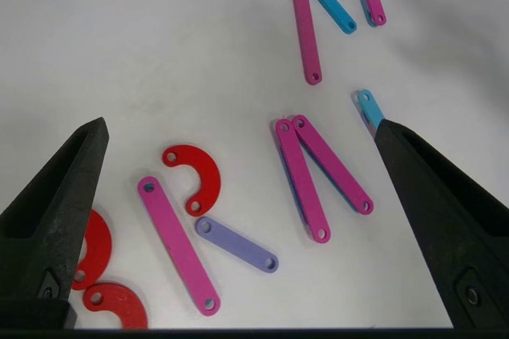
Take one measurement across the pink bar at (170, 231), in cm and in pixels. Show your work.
True span ≈ 13.0 cm
Edges: (143, 178), (213, 314)
Apparent span = √((213 - 143)² + (314 - 178)²) = 153 px
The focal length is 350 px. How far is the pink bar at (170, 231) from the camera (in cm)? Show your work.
Distance = focal length · true span / apparent span = 350 · 13.0 / 153 = 29.7 cm
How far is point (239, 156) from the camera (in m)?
0.345
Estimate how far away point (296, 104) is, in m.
0.381
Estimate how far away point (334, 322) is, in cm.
33.0
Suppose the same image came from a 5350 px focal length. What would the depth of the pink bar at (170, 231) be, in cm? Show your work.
Distance = focal length · true span / apparent span = 5350 · 13.0 / 153 = 454.6 cm
